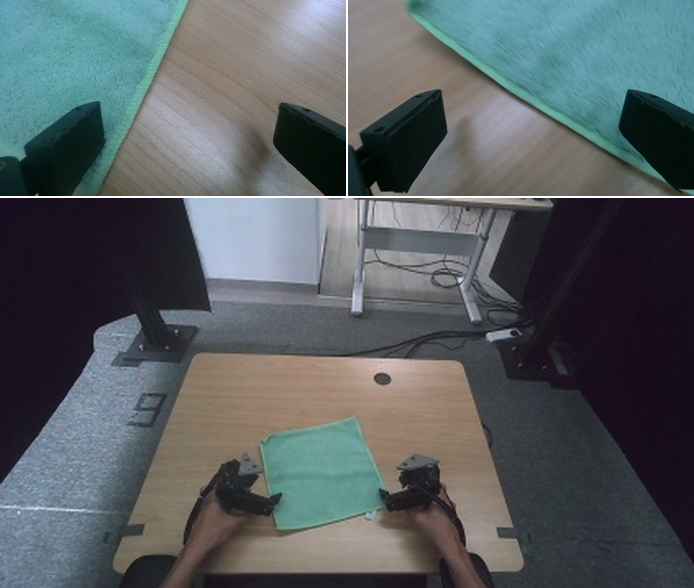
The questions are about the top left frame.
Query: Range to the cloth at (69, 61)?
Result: about 11.6 cm
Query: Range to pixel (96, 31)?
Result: about 12.8 cm
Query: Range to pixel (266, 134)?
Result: about 10.6 cm
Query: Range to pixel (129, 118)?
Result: about 10.4 cm
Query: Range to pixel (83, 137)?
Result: about 6.9 cm
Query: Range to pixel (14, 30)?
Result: about 12.3 cm
